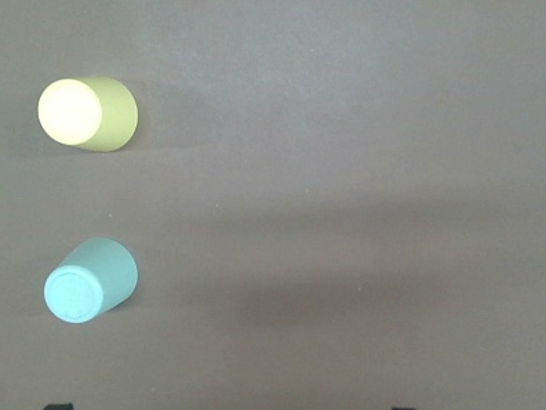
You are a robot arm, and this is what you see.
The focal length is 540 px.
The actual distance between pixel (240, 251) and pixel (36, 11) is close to 317 millimeters.
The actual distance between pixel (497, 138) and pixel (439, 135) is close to 58 millimeters.
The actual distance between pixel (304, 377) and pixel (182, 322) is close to 146 millimeters.
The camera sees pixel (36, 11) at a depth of 538 millimeters.
